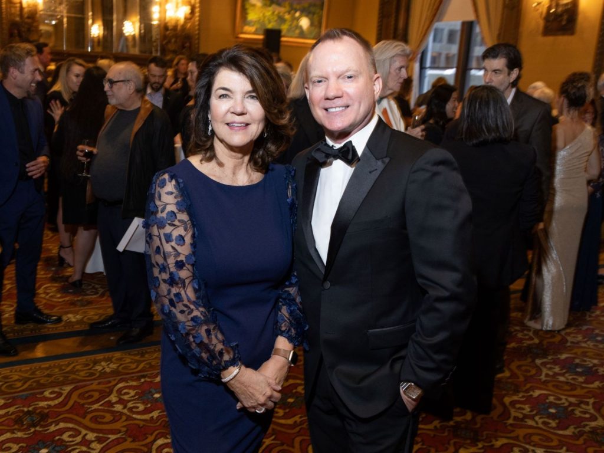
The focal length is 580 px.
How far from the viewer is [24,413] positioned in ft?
9.87

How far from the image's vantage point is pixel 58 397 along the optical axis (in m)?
3.19

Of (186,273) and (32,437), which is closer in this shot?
(186,273)

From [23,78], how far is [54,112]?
167 cm

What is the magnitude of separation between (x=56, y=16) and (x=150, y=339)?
9.04 metres

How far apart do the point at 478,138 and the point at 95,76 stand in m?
2.69

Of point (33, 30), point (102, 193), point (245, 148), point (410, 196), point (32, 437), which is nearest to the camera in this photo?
point (410, 196)

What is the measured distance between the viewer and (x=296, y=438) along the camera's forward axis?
2895 mm

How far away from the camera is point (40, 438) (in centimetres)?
279

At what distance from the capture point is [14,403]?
3094 mm

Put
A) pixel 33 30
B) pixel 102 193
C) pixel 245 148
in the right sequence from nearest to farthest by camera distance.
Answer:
pixel 245 148
pixel 102 193
pixel 33 30

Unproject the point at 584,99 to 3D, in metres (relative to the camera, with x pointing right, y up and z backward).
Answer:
(2.00, 0.90, -4.10)

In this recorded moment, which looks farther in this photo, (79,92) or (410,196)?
(79,92)

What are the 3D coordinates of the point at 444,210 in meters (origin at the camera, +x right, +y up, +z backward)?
(0.38, 0.04, -1.54)

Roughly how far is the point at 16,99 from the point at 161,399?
7.02 feet

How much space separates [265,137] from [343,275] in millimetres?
567

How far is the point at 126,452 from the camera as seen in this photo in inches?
106

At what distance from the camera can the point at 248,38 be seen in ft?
39.9

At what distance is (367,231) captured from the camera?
158cm

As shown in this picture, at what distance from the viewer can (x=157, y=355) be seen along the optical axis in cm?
374

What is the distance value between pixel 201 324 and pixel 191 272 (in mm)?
148

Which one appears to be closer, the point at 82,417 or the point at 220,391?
the point at 220,391

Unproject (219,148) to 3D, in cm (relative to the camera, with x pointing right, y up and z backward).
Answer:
(-26, 24, -181)
